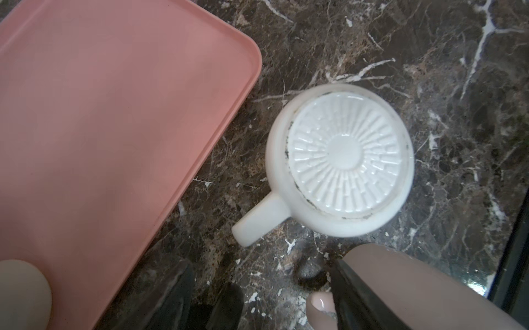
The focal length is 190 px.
What depth direction, closer to the camera or farther from it, takes the pink tray at (x=127, y=79) to the white mug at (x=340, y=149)?
[A] closer [B] farther

[A] closer

The white mug doesn't move. Which direction in the frame, up or down, does the handle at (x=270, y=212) have to travel to reach it?
[A] up [B] down

[A] up

I need the white mug lined up with the gripper without moving the gripper. Should I move it left or right, as it appears in the image?
[A] left [B] right

[A] left

is the handle left or right of the pink tray at (x=127, y=79) in this picture?
[A] left [B] right

[B] right

Is a 5 cm forward movement of the gripper going to undershoot the handle with the fingertips?
[A] No [B] Yes

[A] No

To place the handle at the pink tray at (x=127, y=79), would a person move it down or up in the picture?
[A] down [B] up

[B] up

